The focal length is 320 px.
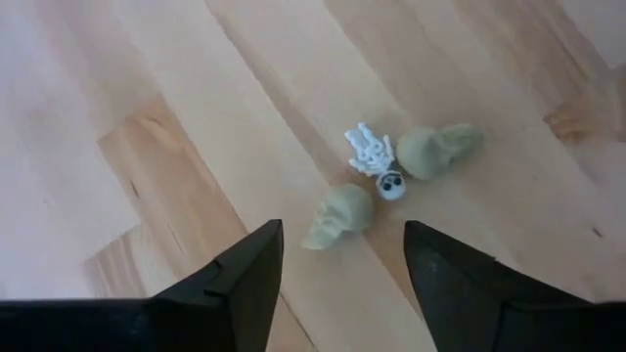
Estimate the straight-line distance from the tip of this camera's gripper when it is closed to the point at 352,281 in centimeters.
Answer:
4.0

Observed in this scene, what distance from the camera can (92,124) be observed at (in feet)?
0.53

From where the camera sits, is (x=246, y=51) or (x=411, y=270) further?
(x=246, y=51)

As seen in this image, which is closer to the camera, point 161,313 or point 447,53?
point 161,313

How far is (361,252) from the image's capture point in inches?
5.50

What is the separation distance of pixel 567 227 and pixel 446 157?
61 millimetres

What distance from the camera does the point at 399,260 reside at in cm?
13.7

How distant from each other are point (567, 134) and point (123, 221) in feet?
0.68

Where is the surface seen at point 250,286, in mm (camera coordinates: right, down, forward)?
(-14, 24, 70)

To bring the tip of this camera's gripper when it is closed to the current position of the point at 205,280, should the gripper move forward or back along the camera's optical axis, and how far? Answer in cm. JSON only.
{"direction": "back", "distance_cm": 4.5}

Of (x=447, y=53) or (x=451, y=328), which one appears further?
(x=447, y=53)

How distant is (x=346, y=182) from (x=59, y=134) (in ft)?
0.50

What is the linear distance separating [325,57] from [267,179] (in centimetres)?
6.3

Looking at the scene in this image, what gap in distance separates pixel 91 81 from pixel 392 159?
6.23 inches

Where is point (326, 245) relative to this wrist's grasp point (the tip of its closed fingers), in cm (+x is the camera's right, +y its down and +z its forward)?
(-0.6, 0.9, 2.5)

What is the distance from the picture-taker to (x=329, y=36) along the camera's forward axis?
14.7 cm

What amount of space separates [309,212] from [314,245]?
16mm

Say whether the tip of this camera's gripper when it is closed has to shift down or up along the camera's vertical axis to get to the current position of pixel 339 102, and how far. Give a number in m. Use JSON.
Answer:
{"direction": "up", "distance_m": 0.054}

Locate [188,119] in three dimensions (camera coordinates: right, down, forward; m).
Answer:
(-0.062, -0.029, 0.155)

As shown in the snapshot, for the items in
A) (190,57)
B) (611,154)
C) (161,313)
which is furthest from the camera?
(190,57)

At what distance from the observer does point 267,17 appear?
151 millimetres

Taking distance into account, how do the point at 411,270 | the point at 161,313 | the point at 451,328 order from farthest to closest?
the point at 411,270
the point at 451,328
the point at 161,313

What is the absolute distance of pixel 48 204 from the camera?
0.536ft

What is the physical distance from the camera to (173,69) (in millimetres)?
157

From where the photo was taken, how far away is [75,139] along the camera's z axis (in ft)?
0.54

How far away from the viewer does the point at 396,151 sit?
0.13 metres

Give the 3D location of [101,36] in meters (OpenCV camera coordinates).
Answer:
(-0.112, -0.074, 0.164)
